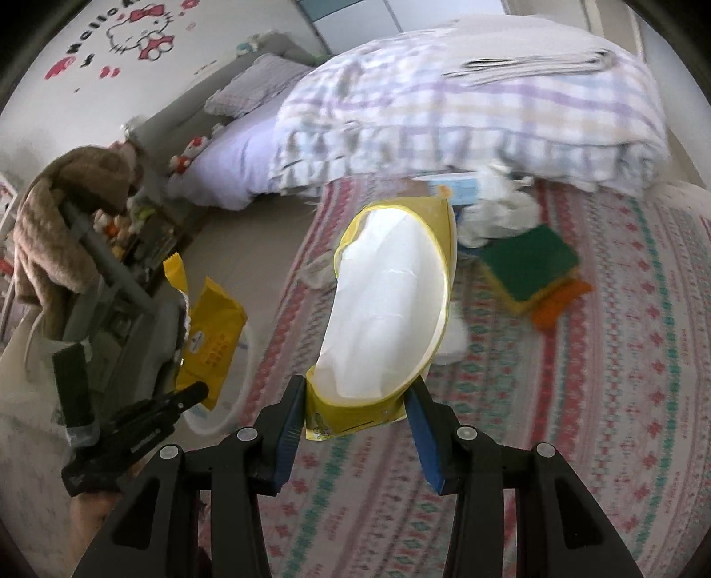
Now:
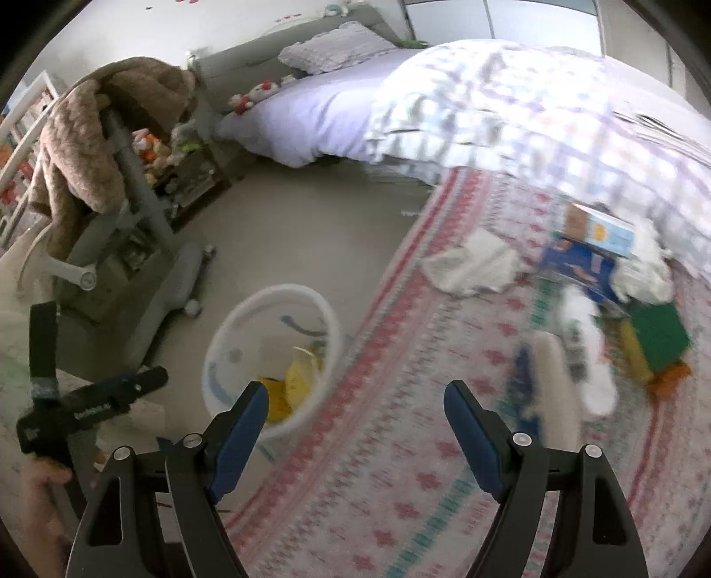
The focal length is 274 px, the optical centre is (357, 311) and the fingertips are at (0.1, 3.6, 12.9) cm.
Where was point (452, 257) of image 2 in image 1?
[322, 260]
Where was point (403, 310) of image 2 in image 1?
[293, 312]
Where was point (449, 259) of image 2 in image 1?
[319, 263]
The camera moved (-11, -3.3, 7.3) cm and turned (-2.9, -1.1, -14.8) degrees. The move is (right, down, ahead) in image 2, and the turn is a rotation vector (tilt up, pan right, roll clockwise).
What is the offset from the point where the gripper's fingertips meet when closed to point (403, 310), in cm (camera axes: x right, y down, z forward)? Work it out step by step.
Match in image 1: (293, 312)
Lens distortion: small
Without the rotation = (293, 312) rotated by (2.9, 1.1, 14.8) degrees = (302, 283)
Parallax in x = 302 - 403 = -101 px
Pixels from centre = 302 - 357 = -55 px
Depth = (focal length · move right - pixels from centre · move ahead) / parallax = (274 · (-11) - (-55) · 7.3) / (-101) = (-3014 - (-401.5)) / (-101) = -2612.5 / (-101) = 25.9 cm
Right of the camera = (x - centre x) · depth / focal length = (403 - 357) · 25.9 / 274 = 4.3 cm
Down from the camera = (y - centre y) · depth / focal length = (310 - 311) · 25.9 / 274 = -0.1 cm
Offset = (right, down, depth) - fingertips = (4.3, -0.1, 25.9) - (0.1, 3.6, 12.9) = (4.2, -3.7, 13.0) cm
Is that point where the fingertips would close? no
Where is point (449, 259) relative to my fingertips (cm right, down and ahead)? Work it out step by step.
Match in image 1: (319, 263)
Lens distortion: small
Without the rotation = (319, 263) rotated by (2.9, 1.1, 14.8) degrees = (339, 241)
Parallax in x = 339 - 449 = -110 px
Pixels from centre = 339 - 357 = -18 px
Depth = (focal length · move right - pixels from centre · move ahead) / parallax = (274 · (-11) - (-18) · 7.3) / (-110) = (-3014 - (-131.4)) / (-110) = -2882.6 / (-110) = 26.2 cm
Right of the camera ≈ 9.3 cm
Down from the camera ≈ -5.2 cm
Offset = (right, down, depth) - fingertips = (9.3, -5.2, 26.2) - (0.1, 3.6, 12.9) = (9.2, -8.8, 13.3) cm
Is that point where the fingertips would close? no
